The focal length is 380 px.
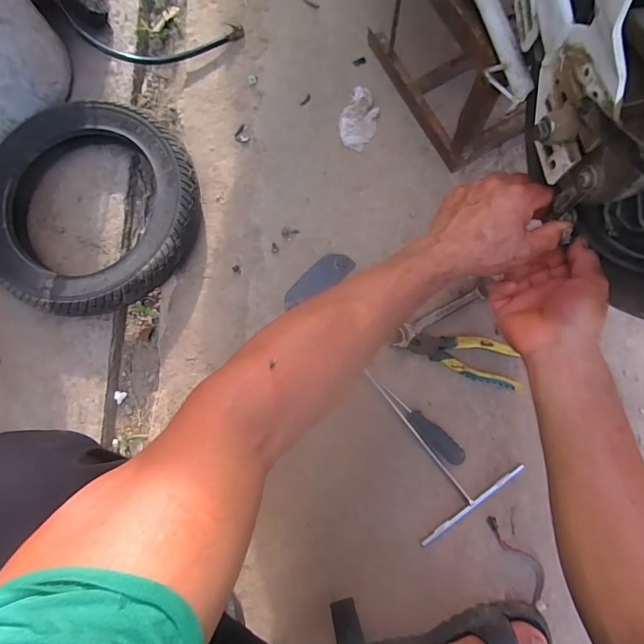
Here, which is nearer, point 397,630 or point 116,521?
point 116,521

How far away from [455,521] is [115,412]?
57.4 centimetres

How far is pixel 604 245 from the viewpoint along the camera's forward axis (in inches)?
15.06

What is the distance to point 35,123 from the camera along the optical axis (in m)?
0.660

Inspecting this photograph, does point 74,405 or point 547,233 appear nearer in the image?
point 547,233

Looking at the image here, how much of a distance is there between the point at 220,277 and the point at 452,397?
427mm

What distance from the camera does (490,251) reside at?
344 mm

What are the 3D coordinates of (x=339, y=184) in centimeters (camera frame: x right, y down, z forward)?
(2.9, -23.0, 64.4)

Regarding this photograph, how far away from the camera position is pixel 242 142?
0.681 meters

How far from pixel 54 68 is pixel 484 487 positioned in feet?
3.223

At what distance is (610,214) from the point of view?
1.148ft

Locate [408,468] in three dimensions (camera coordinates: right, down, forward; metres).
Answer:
(0.131, 0.222, 0.569)

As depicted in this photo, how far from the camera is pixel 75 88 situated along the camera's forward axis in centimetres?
70.9

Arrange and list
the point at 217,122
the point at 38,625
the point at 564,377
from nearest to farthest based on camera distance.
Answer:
the point at 38,625 → the point at 564,377 → the point at 217,122

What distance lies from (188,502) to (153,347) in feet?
1.684

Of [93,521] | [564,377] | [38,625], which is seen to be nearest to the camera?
[38,625]

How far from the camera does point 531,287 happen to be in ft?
1.289

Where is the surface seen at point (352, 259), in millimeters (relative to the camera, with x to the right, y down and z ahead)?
(50, -100, 623)

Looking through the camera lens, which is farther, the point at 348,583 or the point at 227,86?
the point at 227,86

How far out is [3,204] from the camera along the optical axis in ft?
2.076

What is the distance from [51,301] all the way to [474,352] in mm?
664

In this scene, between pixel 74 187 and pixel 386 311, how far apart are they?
2.168 feet

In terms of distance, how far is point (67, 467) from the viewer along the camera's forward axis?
0.222 m
